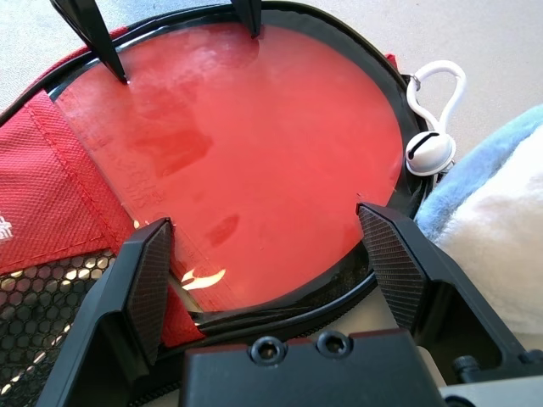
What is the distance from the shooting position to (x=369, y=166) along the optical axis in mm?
158

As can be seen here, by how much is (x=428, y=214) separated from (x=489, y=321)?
0.272 ft

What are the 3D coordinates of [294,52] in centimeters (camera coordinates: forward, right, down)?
(18.4, 1.6, -8.4)

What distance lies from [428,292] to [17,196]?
14.8 cm

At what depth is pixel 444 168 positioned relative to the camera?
0.511ft

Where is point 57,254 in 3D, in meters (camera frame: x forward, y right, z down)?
(0.126, -0.079, 0.019)

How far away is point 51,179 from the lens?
13.6 centimetres

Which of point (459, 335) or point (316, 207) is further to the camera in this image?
point (316, 207)

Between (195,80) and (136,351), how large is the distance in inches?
5.19

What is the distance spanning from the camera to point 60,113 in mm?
148

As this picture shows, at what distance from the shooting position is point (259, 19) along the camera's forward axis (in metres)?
0.183

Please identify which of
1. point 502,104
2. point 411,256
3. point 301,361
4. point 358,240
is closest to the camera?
point 301,361

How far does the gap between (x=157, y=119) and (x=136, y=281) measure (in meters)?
0.094

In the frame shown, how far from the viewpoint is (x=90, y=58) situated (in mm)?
163

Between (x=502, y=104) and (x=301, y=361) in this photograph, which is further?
(x=502, y=104)

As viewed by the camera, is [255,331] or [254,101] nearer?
[255,331]

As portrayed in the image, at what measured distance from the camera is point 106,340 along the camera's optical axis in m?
0.074

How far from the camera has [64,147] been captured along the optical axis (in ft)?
0.471

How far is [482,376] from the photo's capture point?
0.060 metres

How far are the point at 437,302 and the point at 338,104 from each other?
11.9cm

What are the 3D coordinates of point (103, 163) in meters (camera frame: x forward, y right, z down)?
(0.141, -0.069, -0.017)

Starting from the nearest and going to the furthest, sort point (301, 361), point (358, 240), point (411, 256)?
point (301, 361) < point (411, 256) < point (358, 240)
